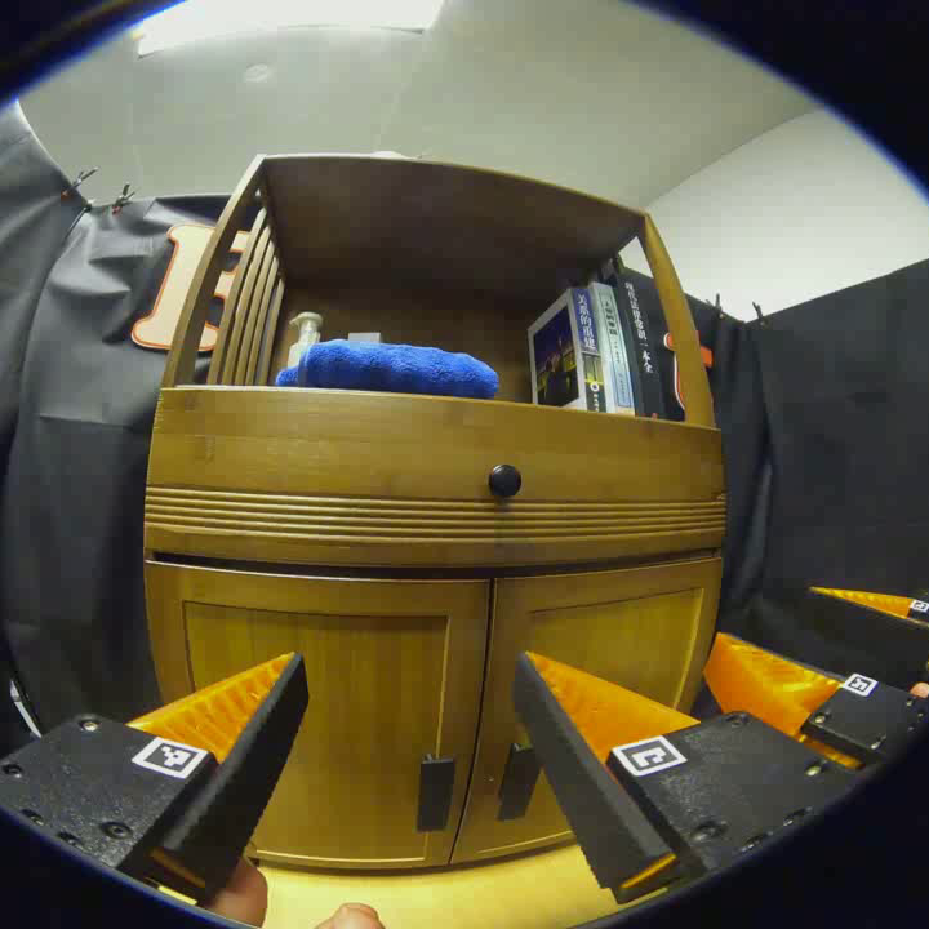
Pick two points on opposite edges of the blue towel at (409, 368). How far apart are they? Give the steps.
True size ≈ 16.7 cm
Edge pixels: (299, 362), (495, 374)
Apparent size = √((495 - 299)² + (374 - 362)²) = 196 px
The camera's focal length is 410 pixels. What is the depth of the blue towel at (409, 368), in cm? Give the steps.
Distance = focal length · true size / apparent size = 410 · 16.7 / 196 = 34.9 cm
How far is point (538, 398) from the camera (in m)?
0.631
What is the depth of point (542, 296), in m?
0.698
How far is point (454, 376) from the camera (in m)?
0.334
